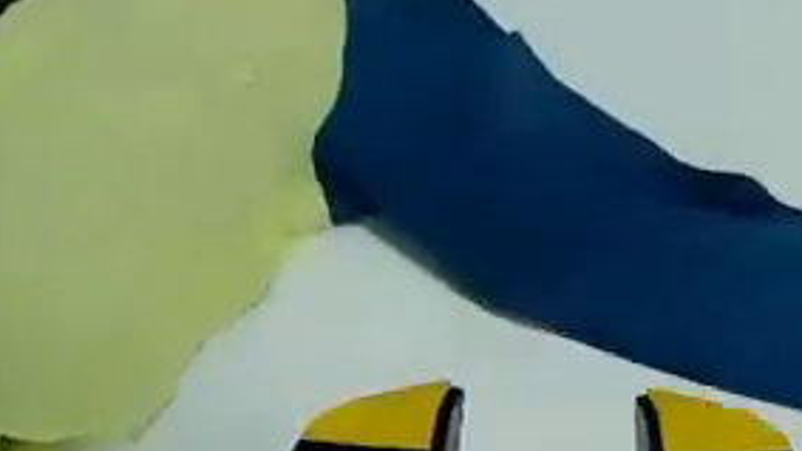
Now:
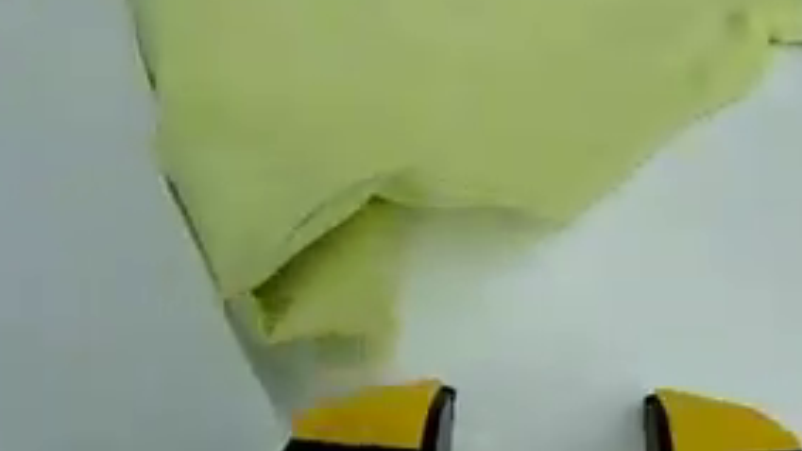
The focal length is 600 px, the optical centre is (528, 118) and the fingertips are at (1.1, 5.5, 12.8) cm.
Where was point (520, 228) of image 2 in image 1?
[108, 444]
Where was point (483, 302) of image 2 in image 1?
out of view
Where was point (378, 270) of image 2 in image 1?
out of view
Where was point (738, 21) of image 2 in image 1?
[257, 226]
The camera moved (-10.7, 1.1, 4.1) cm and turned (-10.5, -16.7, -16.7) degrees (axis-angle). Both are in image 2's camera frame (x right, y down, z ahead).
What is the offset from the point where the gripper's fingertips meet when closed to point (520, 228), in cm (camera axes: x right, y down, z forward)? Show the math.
In image 1: (108, 444)
Lens distortion: too large to triangulate
Estimated depth ≈ 14.6 cm
Right of the camera = (x - centre x) * depth / focal length = (520 - 528) * 14.6 / 600 = -0.2 cm
Down from the camera = (y - centre y) * depth / focal length = (228 - 118) * 14.6 / 600 = 2.7 cm
From the fingertips = (right, down, depth) - fingertips = (-0.2, 2.7, 14.6) - (1.1, 5.5, 12.8) = (-1.3, -2.8, 1.8) cm
Would the fingertips close on that exact spot? no
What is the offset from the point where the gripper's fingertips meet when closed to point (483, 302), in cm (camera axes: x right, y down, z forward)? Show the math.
In image 1: out of view, so can't triangulate
Estimated depth ≈ 13.5 cm
Right of the camera ≈ -1.0 cm
Down from the camera ≈ 4.3 cm
From the fingertips = (right, down, depth) - fingertips = (-1.0, 4.3, 13.5) - (1.1, 5.5, 12.8) = (-2.1, -1.2, 0.7) cm
Would the fingertips close on that exact spot? maybe
